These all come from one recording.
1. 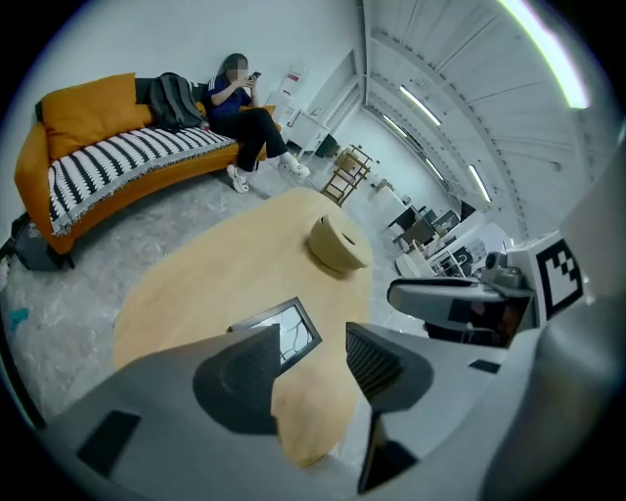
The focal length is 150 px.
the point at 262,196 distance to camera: 1.22 metres
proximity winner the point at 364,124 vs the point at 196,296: the point at 196,296
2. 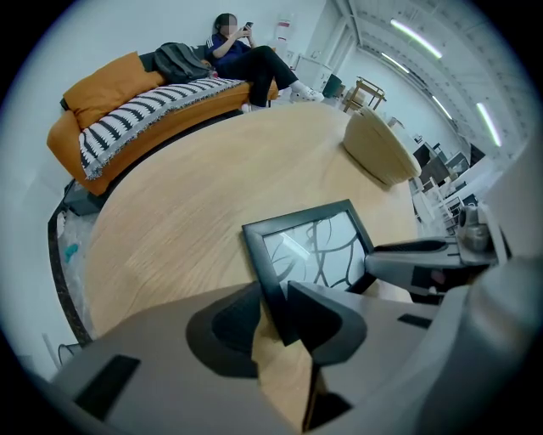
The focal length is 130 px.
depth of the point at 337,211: 0.15 metres
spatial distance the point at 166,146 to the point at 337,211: 0.26 metres
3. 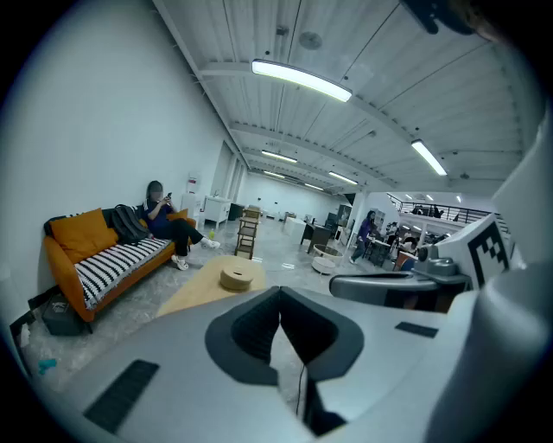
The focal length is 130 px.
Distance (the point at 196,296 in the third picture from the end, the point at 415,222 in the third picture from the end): 3.08 metres
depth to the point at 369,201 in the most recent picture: 4.48 metres
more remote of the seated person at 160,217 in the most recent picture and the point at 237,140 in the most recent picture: the point at 237,140 in the most recent picture
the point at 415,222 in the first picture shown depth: 2.38 metres
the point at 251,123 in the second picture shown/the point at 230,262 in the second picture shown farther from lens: the point at 251,123 in the second picture shown
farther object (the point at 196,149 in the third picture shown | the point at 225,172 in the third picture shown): the point at 225,172 in the third picture shown
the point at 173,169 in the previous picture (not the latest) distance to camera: 0.13 metres
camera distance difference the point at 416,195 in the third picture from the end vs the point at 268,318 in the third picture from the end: 4.41 metres
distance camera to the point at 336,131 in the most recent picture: 2.28 metres
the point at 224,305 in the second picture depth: 0.06 metres
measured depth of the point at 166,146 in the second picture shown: 0.14 metres
